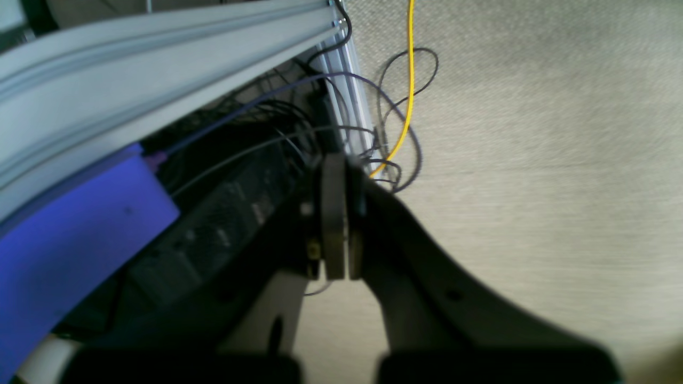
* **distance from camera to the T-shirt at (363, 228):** T-shirt not visible
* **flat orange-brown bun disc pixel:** no flat orange-brown bun disc in this image
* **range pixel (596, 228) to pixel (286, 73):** 768 millimeters
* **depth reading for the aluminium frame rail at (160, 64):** 177 millimeters
